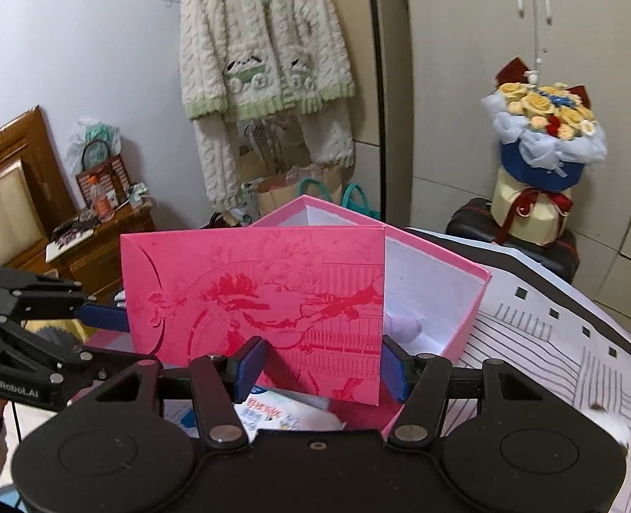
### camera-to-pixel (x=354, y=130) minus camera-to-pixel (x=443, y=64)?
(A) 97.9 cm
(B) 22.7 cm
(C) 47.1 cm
C

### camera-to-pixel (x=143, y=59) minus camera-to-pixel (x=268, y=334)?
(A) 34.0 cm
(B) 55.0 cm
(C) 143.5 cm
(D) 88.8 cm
D

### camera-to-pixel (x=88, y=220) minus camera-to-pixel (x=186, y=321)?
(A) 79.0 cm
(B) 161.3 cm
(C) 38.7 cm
A

